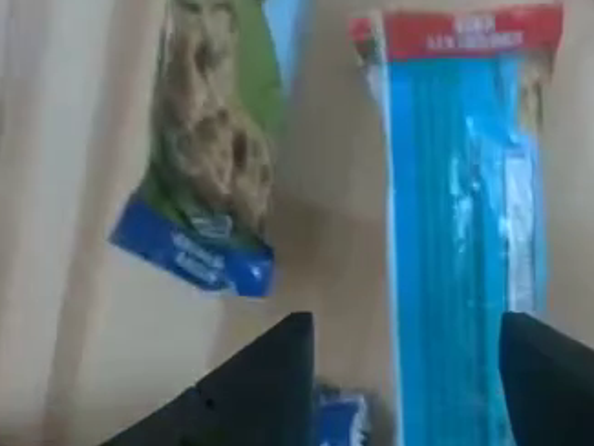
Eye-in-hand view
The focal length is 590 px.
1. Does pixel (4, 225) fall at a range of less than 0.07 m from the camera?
No.
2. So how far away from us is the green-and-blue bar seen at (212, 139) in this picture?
The depth of the green-and-blue bar seen at (212, 139) is 0.130 m.
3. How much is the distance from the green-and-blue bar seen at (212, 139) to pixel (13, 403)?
In the real scene, the green-and-blue bar seen at (212, 139) and pixel (13, 403) are separated by 0.100 m, point to point.
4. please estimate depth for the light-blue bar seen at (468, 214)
Along the camera's viewing axis, the light-blue bar seen at (468, 214) is 0.114 m out.
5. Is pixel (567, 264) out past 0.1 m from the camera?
Yes.
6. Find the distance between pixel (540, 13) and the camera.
The scene depth at pixel (540, 13) is 0.117 m.
